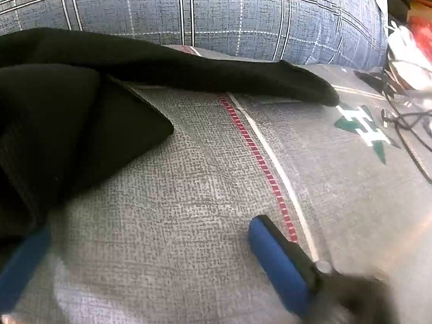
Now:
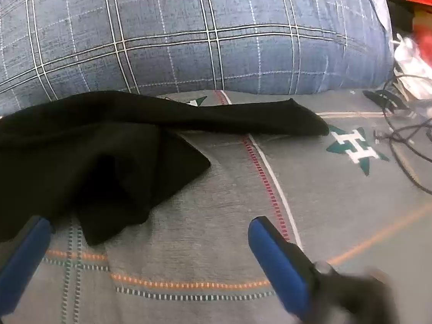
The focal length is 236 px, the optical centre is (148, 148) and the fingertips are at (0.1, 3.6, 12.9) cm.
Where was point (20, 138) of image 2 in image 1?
out of view
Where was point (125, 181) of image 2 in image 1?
out of view
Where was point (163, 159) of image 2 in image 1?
[96, 120]
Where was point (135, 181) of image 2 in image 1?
[17, 148]
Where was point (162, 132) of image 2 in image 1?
[102, 80]
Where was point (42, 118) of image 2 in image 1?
out of view
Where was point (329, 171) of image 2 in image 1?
[343, 153]
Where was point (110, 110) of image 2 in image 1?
[34, 50]
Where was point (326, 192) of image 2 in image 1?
[346, 181]
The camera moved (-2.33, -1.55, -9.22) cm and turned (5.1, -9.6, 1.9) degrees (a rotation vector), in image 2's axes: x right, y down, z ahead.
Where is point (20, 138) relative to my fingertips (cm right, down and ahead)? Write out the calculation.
In image 1: out of view, so can't triangulate
Depth by eye ~ 29.7 cm
Right of the camera ~ -17.9 cm
Down from the camera ~ -1.5 cm
Offset = (right, down, depth) - fingertips = (-17.9, -1.5, 29.7) - (0.1, 3.6, 12.9) = (-18.0, -5.1, 16.8) cm
Between the fingers? no
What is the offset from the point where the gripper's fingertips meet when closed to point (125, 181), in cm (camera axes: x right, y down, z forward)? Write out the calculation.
In image 1: out of view, so can't triangulate
Depth by eye ~ 17.2 cm
Right of the camera = (x - centre x) * depth / focal length = (125 - 148) * 17.2 / 236 = -1.7 cm
Down from the camera = (y - centre y) * depth / focal length = (181 - 148) * 17.2 / 236 = 2.4 cm
Offset = (right, down, depth) - fingertips = (-1.7, 2.4, 17.2) - (0.1, 3.6, 12.9) = (-1.8, -1.2, 4.3) cm
Between the fingers? no
